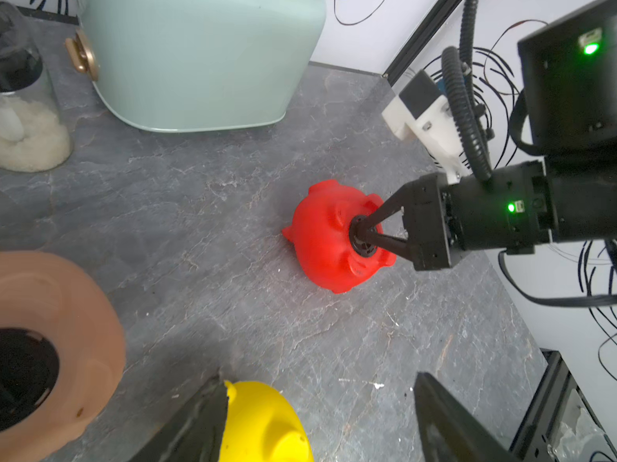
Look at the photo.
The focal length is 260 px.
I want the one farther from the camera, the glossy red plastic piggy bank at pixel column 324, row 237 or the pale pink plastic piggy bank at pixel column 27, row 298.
The glossy red plastic piggy bank is more distant.
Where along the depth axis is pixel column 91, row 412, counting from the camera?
I'd estimate 14.0 cm.
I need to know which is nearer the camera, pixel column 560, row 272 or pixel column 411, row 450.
Looks like pixel column 411, row 450.
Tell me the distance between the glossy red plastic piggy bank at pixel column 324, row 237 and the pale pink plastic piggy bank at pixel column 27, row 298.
About 20.6 cm apart.
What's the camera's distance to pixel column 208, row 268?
It's 28.6 cm away.
